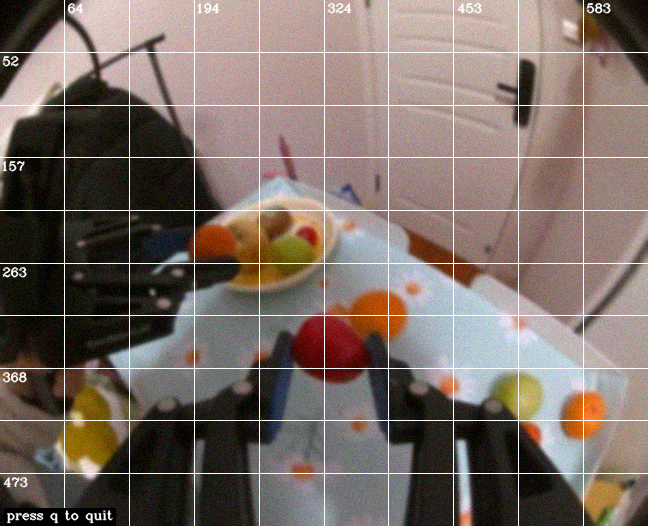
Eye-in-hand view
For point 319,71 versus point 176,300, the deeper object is point 319,71.
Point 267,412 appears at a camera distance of 6.9 centimeters.
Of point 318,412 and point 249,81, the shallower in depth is point 318,412.
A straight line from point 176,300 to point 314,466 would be 19.2 centimeters long.
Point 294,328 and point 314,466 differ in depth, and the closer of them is point 314,466.
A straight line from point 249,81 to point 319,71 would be 33.7 centimeters long.
